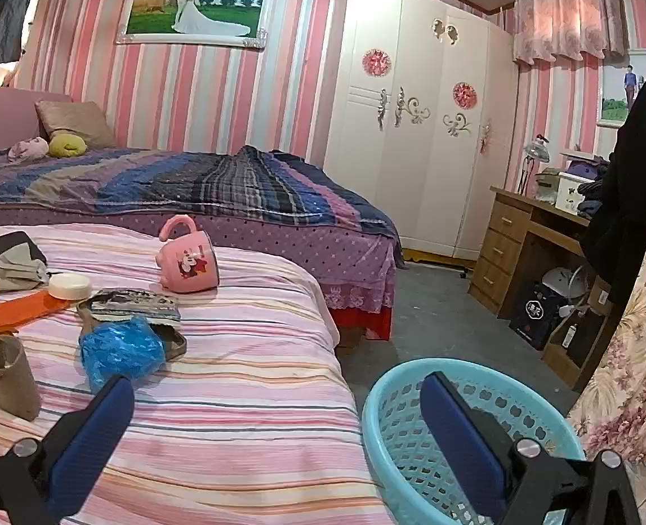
I need the depth offset of the spot at pixel [448, 228] relative to the spot at pixel [544, 235], please. Round it. Use a full sentence.
Taking the spot at pixel [544, 235] as the reference, the spot at pixel [448, 228] is farther away by 3 feet.
Which one's further back, the spot at pixel [460, 34] or the spot at pixel [295, 376]? Use a full sentence.
Depth comparison of the spot at pixel [460, 34] and the spot at pixel [295, 376]: the farther is the spot at pixel [460, 34].
Is the spot at pixel [63, 275] farther from the camera than the spot at pixel [537, 350], or is it the other way around? Use a full sentence.
As for the spot at pixel [63, 275] and the spot at pixel [537, 350], the farther away is the spot at pixel [537, 350].
Judging from the image, how far is the spot at pixel [460, 34] from the spot at pixel [537, 350]? Round it. Use a full sentence.
The distance separating the spot at pixel [460, 34] and the spot at pixel [537, 350] is roughly 8 feet.
What's the distance between the spot at pixel [63, 275] and the spot at pixel [544, 235]? Round it. Use a full sentence.
The direct distance between the spot at pixel [63, 275] and the spot at pixel [544, 235] works out to 7 feet.
From the spot at pixel [448, 228], how far is the spot at pixel [295, 376]? Round it. Use a full sentence.
The vector from the spot at pixel [448, 228] to the spot at pixel [295, 376] has a length of 9 feet.
